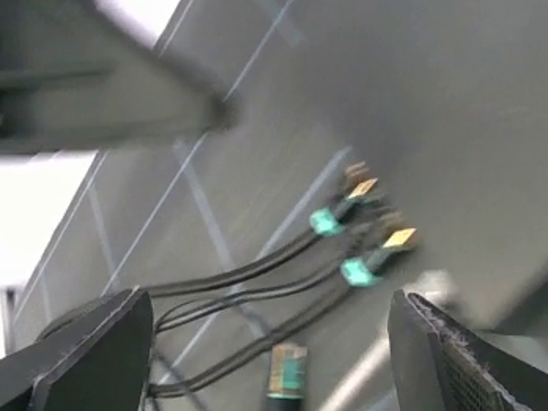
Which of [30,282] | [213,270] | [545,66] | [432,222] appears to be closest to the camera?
[545,66]

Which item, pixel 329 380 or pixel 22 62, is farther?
pixel 329 380

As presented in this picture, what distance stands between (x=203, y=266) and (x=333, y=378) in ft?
0.397

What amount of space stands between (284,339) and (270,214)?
6.5cm

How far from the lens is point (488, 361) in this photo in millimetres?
96

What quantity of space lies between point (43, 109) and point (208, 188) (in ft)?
0.541

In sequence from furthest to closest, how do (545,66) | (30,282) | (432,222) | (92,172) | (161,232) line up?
1. (30,282)
2. (92,172)
3. (161,232)
4. (432,222)
5. (545,66)

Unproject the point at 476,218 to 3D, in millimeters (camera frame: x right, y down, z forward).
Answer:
(64, 4, 193)

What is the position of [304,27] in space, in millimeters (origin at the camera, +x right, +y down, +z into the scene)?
(16, -93, 326)

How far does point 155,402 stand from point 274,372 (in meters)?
0.119

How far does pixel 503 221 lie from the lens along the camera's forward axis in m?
0.186

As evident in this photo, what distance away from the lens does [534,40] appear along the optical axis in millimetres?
190

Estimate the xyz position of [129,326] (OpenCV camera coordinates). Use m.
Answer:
(-0.030, 0.025, 0.127)

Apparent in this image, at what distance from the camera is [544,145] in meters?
0.180

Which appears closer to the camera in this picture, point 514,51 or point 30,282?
point 514,51

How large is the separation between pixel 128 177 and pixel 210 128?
26.3 cm

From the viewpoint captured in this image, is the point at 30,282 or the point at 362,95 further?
the point at 30,282

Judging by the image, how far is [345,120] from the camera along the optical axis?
24.9 centimetres

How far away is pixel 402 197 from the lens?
0.716 ft

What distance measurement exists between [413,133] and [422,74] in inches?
0.85

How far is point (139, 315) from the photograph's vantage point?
13.5 cm

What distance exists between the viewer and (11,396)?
0.079 meters

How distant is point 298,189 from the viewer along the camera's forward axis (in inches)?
11.91
